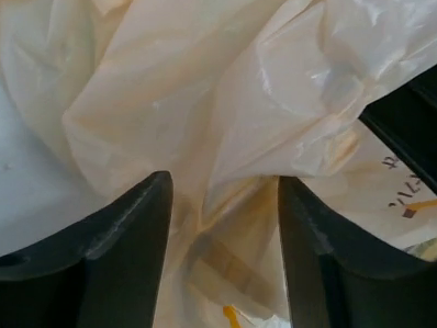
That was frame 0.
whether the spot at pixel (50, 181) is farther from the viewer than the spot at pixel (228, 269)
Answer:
Yes
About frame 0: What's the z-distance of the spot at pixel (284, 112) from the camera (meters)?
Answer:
0.130
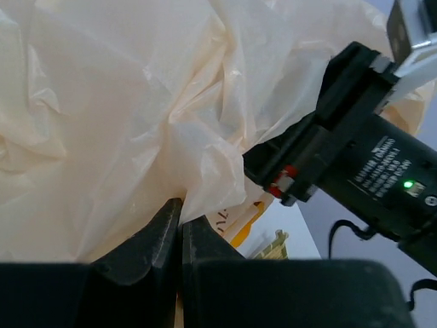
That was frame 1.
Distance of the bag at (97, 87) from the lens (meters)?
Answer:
0.159
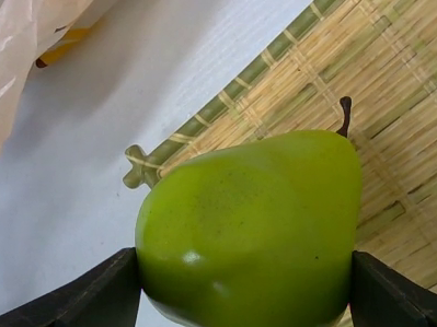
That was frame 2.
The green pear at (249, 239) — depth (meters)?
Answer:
0.115
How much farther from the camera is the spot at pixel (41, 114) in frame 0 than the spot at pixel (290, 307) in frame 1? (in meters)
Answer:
0.164
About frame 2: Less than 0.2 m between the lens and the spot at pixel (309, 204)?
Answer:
Yes
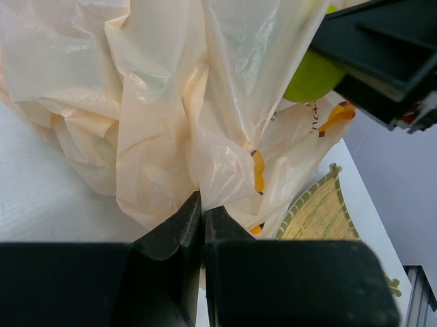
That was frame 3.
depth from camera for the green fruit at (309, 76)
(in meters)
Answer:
0.174
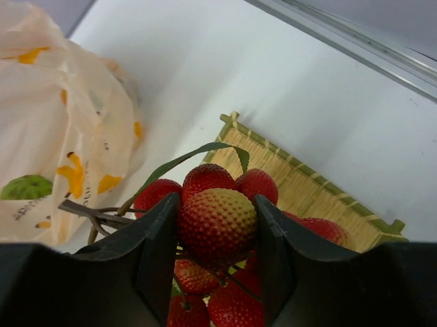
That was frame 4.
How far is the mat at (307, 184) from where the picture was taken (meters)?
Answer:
0.281
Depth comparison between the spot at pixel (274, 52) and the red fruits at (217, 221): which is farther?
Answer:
spot at pixel (274, 52)
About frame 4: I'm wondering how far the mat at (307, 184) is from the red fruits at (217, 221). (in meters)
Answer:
0.194
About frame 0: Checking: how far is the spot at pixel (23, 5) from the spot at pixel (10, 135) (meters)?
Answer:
0.059
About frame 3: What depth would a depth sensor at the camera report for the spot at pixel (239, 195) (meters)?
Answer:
0.123
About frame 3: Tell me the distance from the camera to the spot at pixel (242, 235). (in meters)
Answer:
0.086
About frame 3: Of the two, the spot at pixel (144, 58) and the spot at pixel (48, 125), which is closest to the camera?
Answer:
spot at pixel (144, 58)
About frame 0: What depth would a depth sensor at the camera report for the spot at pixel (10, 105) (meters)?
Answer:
0.202
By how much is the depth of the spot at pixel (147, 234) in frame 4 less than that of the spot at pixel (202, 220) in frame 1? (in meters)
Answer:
0.024
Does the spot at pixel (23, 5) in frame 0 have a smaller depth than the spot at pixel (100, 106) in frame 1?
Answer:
No
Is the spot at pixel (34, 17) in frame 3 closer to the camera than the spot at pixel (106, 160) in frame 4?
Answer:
Yes
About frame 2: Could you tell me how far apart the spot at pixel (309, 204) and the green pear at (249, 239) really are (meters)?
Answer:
0.021
